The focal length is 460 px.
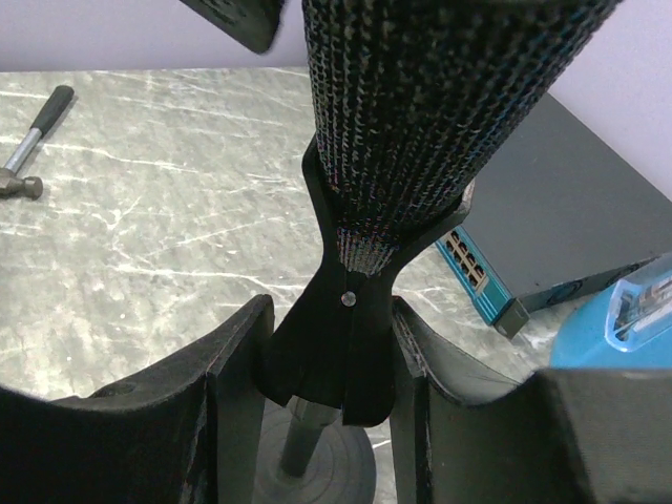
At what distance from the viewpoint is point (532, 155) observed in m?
0.514

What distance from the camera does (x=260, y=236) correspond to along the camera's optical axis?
0.420 meters

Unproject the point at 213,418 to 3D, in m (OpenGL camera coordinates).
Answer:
(-0.021, -0.029, -0.080)

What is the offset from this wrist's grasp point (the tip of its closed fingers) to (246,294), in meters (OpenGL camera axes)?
(-0.072, -0.017, -0.226)

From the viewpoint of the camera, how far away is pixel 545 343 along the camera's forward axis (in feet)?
1.304

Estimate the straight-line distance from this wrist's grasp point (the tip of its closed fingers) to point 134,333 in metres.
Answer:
0.240

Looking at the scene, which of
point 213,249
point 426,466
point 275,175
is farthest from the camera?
point 275,175

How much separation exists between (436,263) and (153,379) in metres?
0.380

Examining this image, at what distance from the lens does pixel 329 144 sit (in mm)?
83

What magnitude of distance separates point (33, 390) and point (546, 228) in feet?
1.436

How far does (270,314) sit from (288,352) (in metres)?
0.020

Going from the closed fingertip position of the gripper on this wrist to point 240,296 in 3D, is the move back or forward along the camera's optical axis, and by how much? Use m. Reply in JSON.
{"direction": "forward", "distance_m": 0.224}

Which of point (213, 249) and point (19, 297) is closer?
point (19, 297)

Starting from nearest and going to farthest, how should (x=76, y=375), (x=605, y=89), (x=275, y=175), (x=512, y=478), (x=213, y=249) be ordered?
1. (x=512, y=478)
2. (x=76, y=375)
3. (x=213, y=249)
4. (x=275, y=175)
5. (x=605, y=89)

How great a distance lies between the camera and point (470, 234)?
16.12 inches

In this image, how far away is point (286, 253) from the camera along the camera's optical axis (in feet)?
1.350

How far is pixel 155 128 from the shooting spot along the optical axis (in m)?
0.494

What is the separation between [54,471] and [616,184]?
1.927ft

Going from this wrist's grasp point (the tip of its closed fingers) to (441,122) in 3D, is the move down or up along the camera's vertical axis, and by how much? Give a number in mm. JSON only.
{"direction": "up", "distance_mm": 37}

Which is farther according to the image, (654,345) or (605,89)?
(605,89)

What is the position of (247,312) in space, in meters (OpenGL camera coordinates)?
(-0.024, -0.017, -0.126)

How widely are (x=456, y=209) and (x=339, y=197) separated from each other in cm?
2.5

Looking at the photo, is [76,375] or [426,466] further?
[76,375]

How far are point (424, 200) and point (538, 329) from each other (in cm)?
37.0

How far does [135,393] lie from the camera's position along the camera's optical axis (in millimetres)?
71

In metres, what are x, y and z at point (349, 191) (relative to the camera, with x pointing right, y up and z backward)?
(0.003, 0.012, -0.090)

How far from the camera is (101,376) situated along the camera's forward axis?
0.312m
